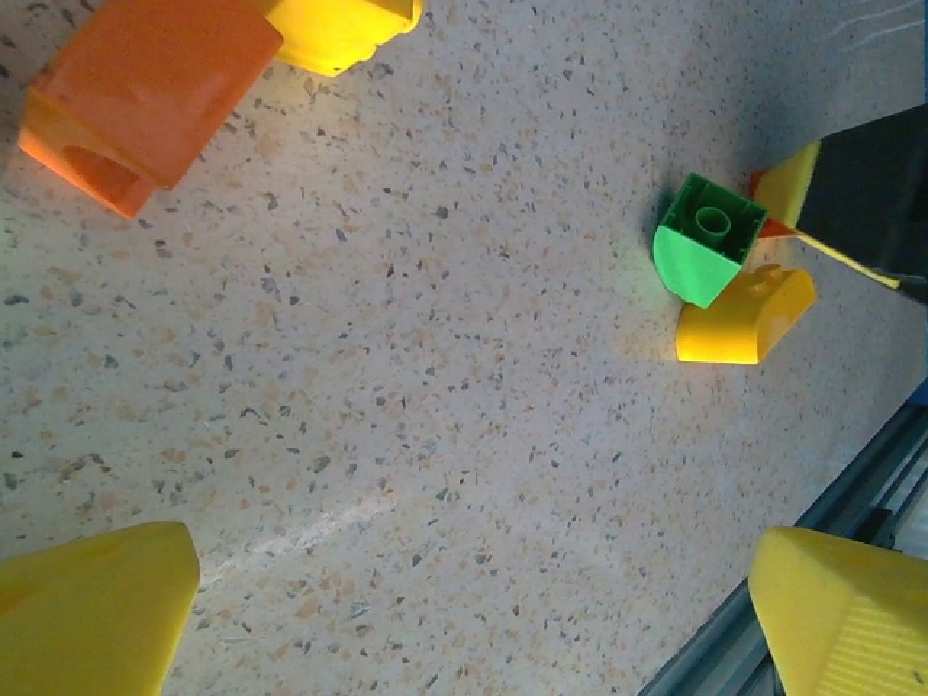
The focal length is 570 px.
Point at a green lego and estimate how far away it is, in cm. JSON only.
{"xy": [711, 225], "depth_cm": 20.8}
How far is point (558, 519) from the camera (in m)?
0.184
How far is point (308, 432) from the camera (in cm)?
12.6
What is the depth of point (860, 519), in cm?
40.8
